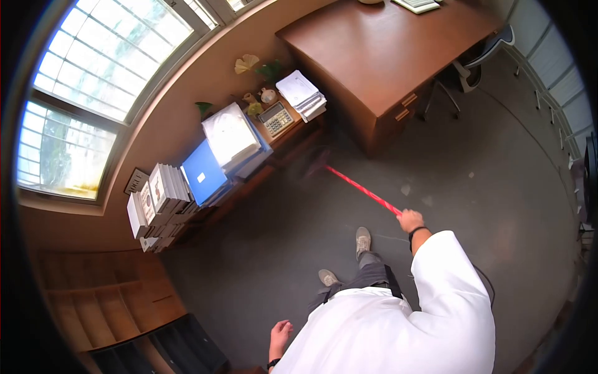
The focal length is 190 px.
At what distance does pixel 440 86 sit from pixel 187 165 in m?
1.96

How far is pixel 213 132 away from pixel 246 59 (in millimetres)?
440

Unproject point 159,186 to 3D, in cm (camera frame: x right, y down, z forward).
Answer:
(-81.6, 3.1, 81.3)

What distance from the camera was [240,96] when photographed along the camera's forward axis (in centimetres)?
106.1

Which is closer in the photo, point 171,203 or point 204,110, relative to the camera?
point 171,203

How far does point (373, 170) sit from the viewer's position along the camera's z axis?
1.41 metres

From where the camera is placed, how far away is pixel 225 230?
2004mm

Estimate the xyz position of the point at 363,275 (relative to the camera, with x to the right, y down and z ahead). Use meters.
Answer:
(0.208, 0.359, 0.640)

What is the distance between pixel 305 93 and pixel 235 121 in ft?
1.31

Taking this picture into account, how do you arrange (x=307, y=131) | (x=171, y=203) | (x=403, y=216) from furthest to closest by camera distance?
(x=307, y=131) > (x=171, y=203) > (x=403, y=216)

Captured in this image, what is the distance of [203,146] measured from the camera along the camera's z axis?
96.7cm

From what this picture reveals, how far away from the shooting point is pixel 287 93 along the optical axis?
96.1cm

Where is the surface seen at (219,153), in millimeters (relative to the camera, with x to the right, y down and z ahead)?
(-445, -136, 881)

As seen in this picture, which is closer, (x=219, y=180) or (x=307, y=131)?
(x=219, y=180)

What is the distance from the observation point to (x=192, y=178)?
0.96m

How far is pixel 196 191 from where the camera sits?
0.94 metres

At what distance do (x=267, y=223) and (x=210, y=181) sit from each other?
4.074ft

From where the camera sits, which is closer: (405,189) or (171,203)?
(171,203)

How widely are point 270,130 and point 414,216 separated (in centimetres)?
86.7

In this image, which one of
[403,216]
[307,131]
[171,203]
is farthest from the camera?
[307,131]

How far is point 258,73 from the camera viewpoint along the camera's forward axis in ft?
3.22

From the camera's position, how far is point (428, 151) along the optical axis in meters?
1.28

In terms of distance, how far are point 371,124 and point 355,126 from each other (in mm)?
195
